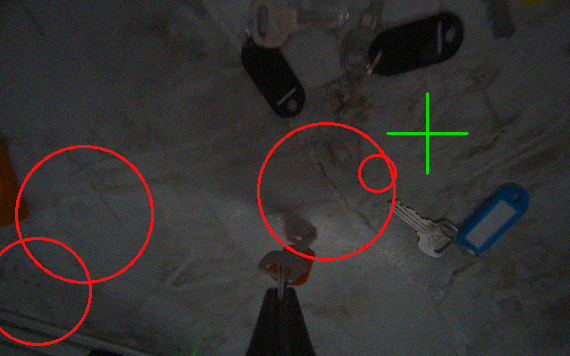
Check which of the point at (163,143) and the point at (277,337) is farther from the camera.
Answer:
point at (163,143)
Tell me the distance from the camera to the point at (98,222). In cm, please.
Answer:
16.2
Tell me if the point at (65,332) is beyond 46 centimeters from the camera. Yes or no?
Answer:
No.
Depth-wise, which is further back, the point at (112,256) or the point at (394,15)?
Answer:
point at (112,256)
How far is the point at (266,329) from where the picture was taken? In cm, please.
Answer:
6.8
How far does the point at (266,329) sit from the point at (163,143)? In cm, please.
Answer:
12.8
